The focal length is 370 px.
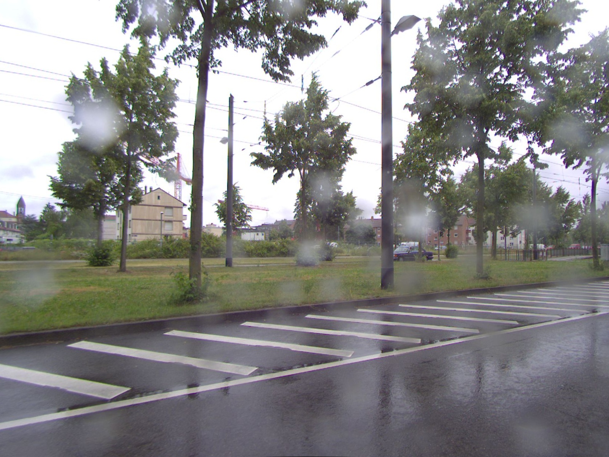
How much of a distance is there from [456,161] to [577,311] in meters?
7.70

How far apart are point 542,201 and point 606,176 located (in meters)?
37.1

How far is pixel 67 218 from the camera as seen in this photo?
224ft

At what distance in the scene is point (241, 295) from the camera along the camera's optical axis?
8035 millimetres

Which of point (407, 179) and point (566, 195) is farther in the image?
point (566, 195)

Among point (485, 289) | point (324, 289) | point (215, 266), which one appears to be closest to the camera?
point (324, 289)

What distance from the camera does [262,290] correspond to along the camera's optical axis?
29.4ft

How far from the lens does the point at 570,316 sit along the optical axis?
7.16 m

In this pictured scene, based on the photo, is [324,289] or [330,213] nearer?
[324,289]

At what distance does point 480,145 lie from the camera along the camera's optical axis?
37.0 feet

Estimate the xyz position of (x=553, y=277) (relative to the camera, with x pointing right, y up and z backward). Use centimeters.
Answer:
(910, -173, -1352)

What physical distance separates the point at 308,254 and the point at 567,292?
44.6ft

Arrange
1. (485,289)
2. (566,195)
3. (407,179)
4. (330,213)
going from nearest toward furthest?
1. (485,289)
2. (407,179)
3. (330,213)
4. (566,195)

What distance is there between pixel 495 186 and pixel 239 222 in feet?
72.8

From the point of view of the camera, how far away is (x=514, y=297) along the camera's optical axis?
376 inches

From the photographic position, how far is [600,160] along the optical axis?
20515mm

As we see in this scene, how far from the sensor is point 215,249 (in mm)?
41597

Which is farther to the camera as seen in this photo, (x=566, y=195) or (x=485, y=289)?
(x=566, y=195)

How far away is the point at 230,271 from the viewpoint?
599 inches

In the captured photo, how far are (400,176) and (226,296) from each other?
23.8m

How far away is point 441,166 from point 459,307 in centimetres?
2046

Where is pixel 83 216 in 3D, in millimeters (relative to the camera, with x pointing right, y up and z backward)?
(-40649, 2185, -69665)

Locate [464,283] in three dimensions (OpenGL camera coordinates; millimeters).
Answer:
(4670, -1537, -10860)
